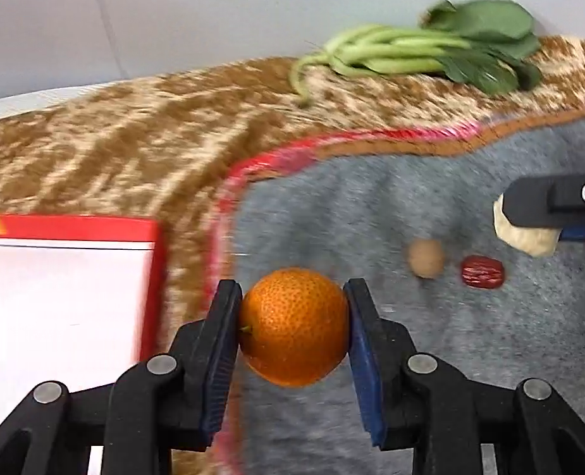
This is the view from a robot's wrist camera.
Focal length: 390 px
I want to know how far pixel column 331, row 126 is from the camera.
26.6 cm.
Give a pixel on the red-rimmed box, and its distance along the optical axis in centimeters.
column 26, row 227, 21.5 cm
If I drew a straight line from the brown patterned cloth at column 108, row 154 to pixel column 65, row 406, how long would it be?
23.6 cm.
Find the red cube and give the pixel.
I can't see the red cube here.
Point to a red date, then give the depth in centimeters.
column 482, row 272, 20.1 cm
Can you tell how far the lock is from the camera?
No lock in view, so I can't say.
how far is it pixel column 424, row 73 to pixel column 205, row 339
30.9 cm.
